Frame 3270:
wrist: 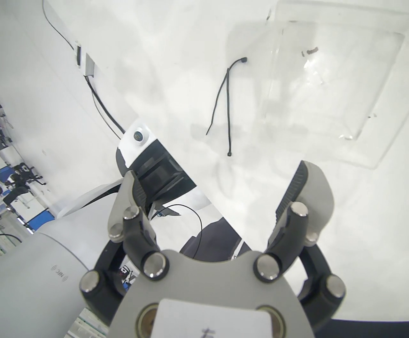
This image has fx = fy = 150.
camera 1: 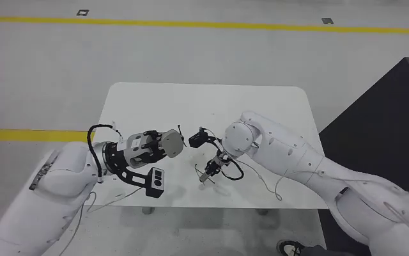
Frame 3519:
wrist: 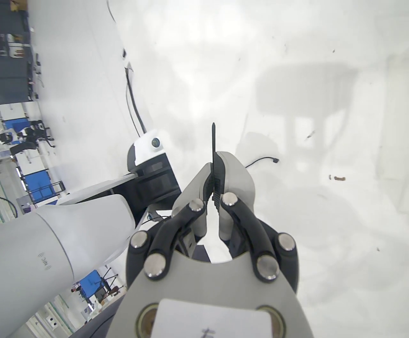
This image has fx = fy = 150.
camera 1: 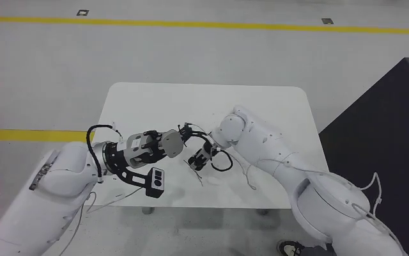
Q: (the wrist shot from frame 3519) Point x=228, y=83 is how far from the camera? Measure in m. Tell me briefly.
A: Somewhere near 0.16 metres.
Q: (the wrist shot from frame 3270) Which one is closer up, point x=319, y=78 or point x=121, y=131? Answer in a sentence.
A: Point x=319, y=78 is nearer the lens.
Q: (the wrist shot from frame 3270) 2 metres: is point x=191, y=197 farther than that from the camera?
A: no
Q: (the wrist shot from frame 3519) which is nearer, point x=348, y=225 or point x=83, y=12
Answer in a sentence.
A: That's point x=348, y=225.
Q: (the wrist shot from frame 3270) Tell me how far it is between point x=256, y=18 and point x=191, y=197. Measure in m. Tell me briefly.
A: approx 0.79 metres
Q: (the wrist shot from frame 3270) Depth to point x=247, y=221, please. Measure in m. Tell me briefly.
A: 0.25 metres.
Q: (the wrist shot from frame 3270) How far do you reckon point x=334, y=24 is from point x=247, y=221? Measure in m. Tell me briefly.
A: About 0.25 metres, straight-line.
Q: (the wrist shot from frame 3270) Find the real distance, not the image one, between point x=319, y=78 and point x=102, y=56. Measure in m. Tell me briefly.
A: About 0.26 metres.
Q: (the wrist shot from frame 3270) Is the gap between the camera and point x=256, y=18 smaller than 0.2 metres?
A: yes
